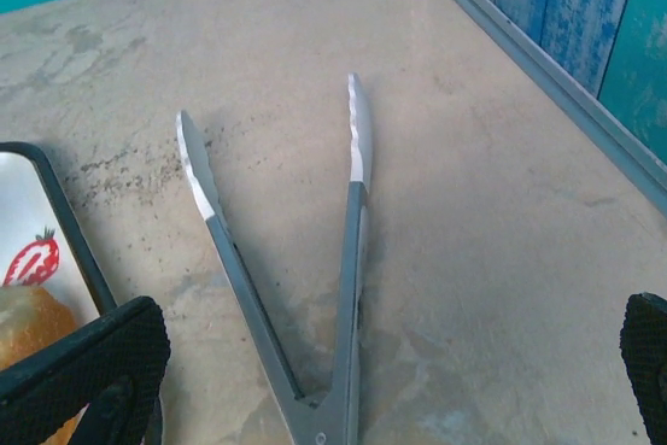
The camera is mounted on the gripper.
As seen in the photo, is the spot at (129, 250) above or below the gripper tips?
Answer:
above
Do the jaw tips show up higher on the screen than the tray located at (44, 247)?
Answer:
no
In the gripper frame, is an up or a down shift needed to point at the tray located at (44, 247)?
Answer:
down
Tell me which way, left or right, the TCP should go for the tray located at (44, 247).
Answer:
left
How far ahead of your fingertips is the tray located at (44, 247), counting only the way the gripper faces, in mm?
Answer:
141
